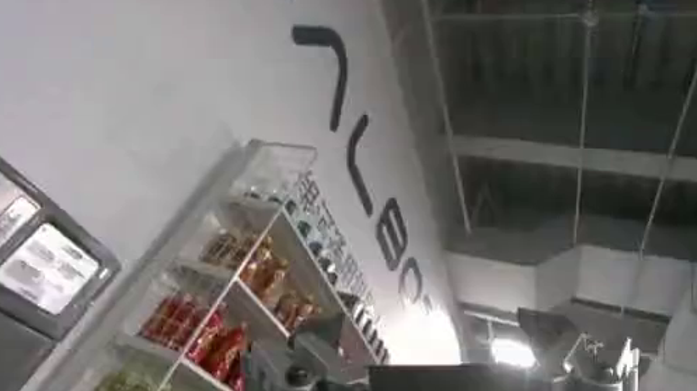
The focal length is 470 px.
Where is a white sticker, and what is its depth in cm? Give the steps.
Pixel: (48, 269)
Opposite edges: (20, 248), (74, 295)
Apparent size = sqrt((74 - 20)**2 + (295 - 248)**2) = 72 px
Actual size ~ 9.5 cm
Distance from the camera = focal length * actual size / apparent size = 470 * 9.5 / 72 = 62.0 cm
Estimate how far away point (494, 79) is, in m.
4.429
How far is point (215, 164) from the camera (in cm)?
196.5
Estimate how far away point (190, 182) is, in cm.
185.7
